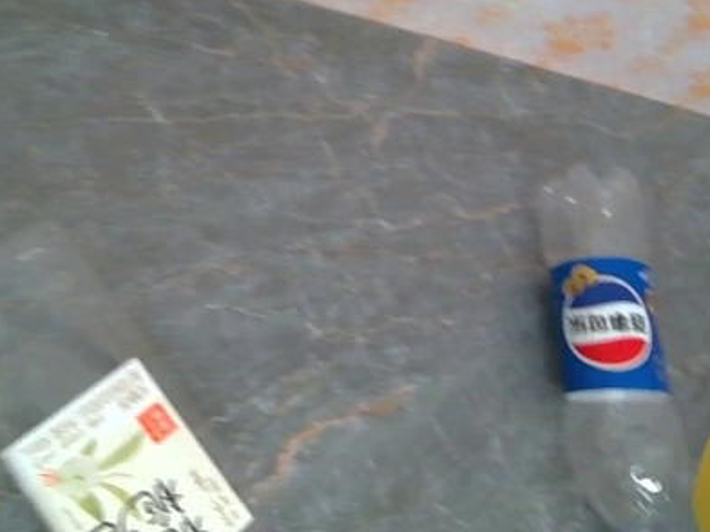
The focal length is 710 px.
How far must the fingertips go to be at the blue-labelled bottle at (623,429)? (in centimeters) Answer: 34.0
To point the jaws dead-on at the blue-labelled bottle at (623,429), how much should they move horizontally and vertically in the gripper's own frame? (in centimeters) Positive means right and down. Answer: 15.3, 20.6
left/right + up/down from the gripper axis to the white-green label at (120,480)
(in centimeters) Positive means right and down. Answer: -8.2, 13.8
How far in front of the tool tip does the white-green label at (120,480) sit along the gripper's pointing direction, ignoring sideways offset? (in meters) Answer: 0.123
